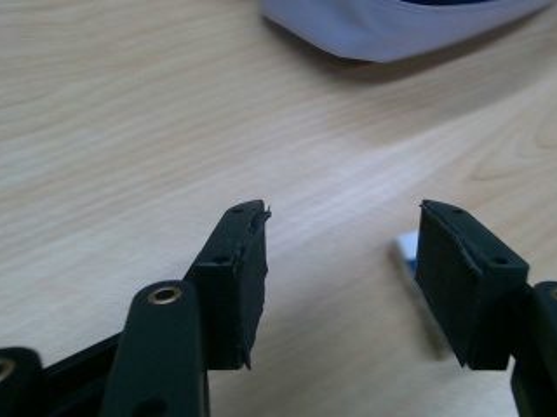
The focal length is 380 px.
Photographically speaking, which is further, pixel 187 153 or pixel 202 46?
pixel 202 46

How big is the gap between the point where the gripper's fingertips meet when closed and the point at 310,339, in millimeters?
38

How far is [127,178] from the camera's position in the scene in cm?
15.3

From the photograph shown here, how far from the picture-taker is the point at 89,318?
0.124 m

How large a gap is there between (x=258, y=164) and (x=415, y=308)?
84mm

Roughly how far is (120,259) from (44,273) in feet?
0.079

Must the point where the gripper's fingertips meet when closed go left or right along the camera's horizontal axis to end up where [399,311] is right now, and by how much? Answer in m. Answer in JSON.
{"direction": "right", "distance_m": 0.024}

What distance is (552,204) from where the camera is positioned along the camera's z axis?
15.7 centimetres

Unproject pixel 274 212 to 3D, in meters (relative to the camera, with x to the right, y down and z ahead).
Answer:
(-0.001, 0.002, 0.148)

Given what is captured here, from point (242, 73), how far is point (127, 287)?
11.6 cm

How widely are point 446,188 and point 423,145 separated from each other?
2.5 cm

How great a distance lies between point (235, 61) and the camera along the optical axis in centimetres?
19.4

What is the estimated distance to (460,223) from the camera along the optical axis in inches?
3.32

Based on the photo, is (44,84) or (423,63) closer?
(44,84)

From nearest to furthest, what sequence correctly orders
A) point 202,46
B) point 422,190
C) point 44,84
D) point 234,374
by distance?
point 234,374 < point 422,190 < point 44,84 < point 202,46

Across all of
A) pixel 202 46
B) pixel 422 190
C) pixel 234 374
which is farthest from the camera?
pixel 202 46

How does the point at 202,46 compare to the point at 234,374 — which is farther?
the point at 202,46

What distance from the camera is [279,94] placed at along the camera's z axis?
0.602 feet

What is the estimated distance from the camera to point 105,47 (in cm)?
19.4

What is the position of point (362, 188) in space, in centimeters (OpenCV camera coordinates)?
(3.5, -0.8, 15.6)

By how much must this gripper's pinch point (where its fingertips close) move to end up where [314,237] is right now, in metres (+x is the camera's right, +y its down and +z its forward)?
(-0.004, 0.003, 0.030)

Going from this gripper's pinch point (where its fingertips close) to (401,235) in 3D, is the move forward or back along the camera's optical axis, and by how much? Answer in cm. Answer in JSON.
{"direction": "forward", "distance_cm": 2.0}

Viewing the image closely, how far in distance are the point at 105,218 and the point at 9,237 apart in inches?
1.22

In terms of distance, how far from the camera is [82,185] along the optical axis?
5.91 inches

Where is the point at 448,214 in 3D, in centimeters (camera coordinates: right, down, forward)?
(4.1, 0.1, 8.8)

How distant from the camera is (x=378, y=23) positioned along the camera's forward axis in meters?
0.156

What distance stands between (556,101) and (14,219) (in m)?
0.258
